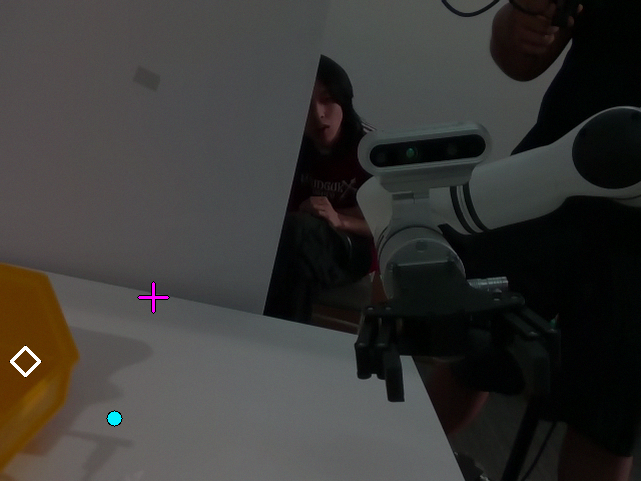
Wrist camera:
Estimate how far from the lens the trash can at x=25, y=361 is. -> 1.5 feet
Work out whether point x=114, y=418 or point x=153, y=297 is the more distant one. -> point x=153, y=297
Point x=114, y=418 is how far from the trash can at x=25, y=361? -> 0.3 feet
